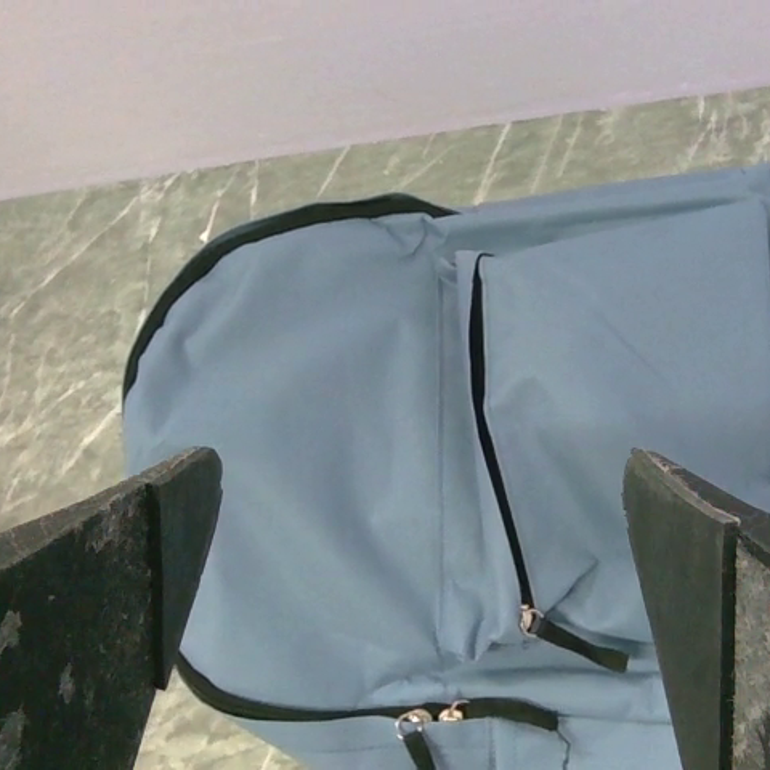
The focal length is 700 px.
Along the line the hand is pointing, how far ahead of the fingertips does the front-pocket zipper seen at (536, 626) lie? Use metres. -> 0.041
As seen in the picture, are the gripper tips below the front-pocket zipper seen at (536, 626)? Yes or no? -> no
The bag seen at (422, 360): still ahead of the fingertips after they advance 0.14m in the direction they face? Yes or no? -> yes
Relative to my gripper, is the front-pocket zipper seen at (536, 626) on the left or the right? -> right
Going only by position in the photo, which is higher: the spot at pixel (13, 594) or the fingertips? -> the fingertips
